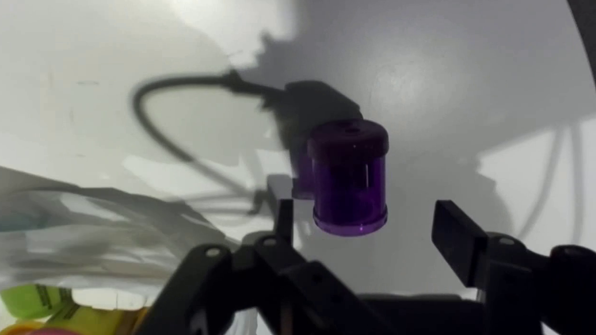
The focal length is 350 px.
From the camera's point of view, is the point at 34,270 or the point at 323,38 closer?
the point at 34,270

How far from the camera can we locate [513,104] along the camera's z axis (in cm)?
22.4

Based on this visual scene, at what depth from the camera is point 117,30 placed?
0.614 ft

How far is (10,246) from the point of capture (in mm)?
156

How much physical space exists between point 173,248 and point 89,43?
0.390 ft

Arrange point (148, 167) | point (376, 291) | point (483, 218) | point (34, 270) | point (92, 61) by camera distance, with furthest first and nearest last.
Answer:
point (376, 291)
point (483, 218)
point (148, 167)
point (92, 61)
point (34, 270)

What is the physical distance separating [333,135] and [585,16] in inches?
6.63

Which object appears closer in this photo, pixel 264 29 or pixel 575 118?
pixel 264 29

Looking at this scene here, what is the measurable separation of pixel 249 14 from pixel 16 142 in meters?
0.155

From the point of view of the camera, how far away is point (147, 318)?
8.6 centimetres

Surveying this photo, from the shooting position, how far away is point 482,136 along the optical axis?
0.758ft

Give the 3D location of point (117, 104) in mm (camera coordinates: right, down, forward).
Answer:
(-104, -36, 203)

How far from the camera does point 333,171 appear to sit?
0.178m

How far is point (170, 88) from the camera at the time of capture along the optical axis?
0.663 feet

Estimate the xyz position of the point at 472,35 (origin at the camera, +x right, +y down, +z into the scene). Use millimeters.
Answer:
(102, -77, 204)

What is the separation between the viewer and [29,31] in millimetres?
184

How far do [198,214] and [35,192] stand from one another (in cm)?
9.6

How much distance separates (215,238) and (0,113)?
143 mm

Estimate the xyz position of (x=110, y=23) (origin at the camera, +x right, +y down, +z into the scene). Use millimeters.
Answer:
(-98, -76, 186)

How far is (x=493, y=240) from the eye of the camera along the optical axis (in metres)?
0.123

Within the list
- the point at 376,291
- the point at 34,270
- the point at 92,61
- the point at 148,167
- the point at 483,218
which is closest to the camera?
the point at 34,270

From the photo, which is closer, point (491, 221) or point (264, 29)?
point (264, 29)

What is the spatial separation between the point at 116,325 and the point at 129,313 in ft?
0.055
